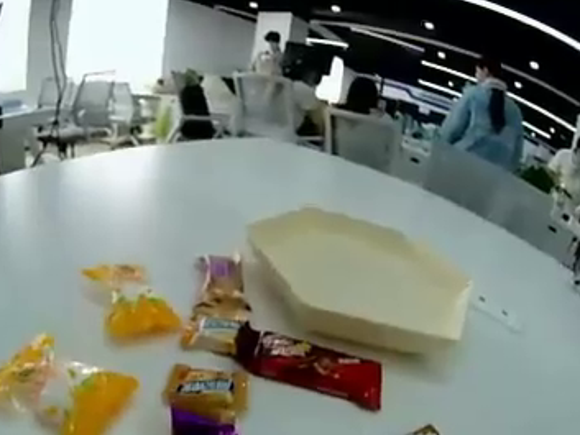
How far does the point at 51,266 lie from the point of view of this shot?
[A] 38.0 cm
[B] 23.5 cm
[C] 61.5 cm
B
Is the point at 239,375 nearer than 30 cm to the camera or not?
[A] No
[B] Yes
B
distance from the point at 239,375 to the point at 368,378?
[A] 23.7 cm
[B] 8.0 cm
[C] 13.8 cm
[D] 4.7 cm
B
